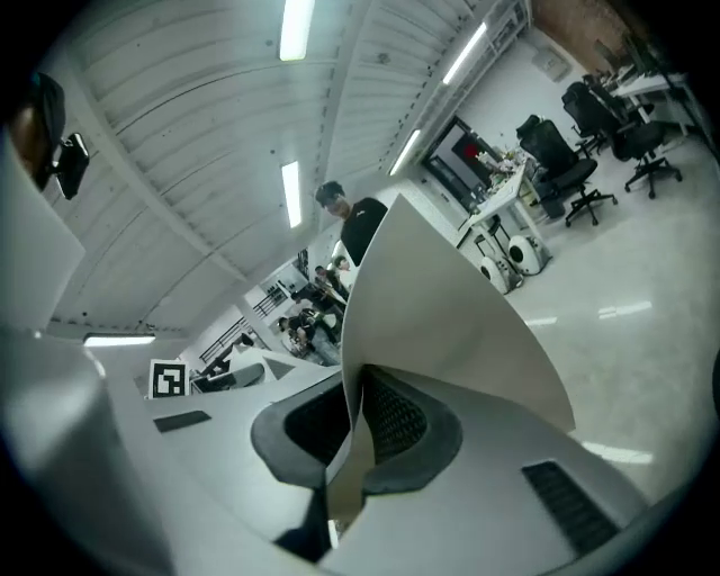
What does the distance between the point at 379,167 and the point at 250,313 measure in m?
4.376

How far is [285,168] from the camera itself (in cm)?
145.1

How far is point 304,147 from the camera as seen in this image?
5.894 feet

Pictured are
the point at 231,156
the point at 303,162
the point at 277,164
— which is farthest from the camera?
the point at 303,162

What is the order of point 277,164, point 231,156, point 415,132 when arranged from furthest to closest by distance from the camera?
point 415,132 → point 277,164 → point 231,156

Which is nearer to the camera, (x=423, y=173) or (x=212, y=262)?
(x=212, y=262)

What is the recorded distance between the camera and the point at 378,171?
3.710 metres

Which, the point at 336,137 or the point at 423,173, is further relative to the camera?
the point at 423,173

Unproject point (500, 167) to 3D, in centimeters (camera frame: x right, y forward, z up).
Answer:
(207.6, 187.4, 173.5)

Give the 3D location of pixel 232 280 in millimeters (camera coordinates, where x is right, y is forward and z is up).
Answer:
(-2649, 2958, 11)

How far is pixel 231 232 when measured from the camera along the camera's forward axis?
203.6 centimetres

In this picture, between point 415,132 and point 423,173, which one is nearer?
point 415,132

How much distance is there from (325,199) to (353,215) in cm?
22.2

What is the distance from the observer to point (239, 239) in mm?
2279

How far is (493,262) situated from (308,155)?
101.90 inches

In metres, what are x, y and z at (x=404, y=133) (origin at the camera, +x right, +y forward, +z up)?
(0.827, 2.734, 2.970)

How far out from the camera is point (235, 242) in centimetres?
226.7

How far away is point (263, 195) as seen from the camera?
199.1 centimetres

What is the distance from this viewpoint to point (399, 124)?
2542 millimetres

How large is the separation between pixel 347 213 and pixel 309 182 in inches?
75.07

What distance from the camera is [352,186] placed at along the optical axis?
3.517 meters

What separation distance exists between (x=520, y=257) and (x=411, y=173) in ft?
12.192

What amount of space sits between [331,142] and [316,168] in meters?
0.574
